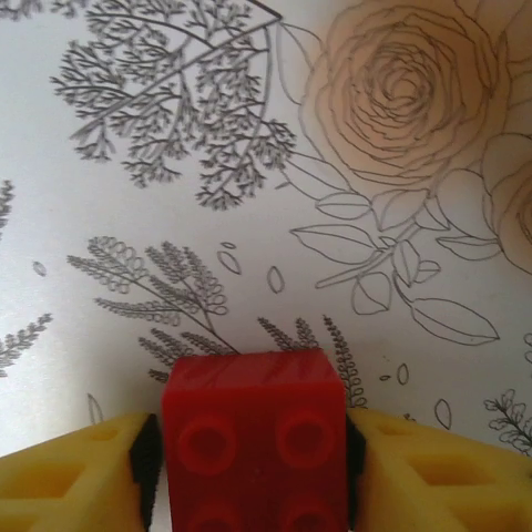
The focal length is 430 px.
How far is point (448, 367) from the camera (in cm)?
9.3
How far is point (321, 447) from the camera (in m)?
0.07
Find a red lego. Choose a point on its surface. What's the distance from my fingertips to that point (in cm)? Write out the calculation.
Where the fingertips would meet: pixel (248, 430), depth ≈ 9.3 cm
Red lego: pixel (255, 421), depth ≈ 7.2 cm
Forward = object depth - fingertip depth = 7.2 - 9.3 = -2.1 cm
Right of the fingertips ≈ 0.1 cm
Down from the fingertips ≈ -1.0 cm
Distance = √(forward² + right² + down²) = √((-2.1)² + 0.1² + (-1.0)²) = 2.3 cm
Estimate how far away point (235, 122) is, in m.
0.09
